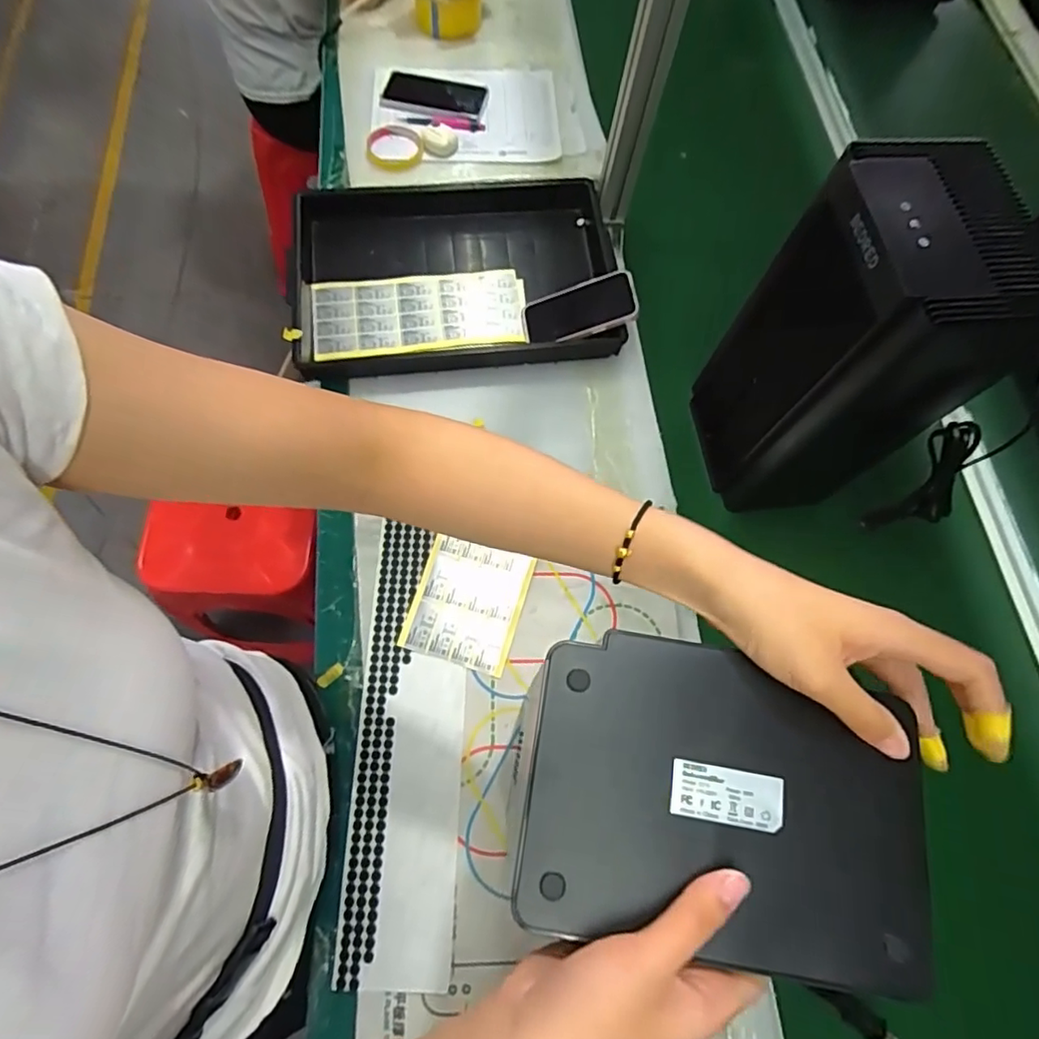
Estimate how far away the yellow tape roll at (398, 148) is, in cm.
90.8
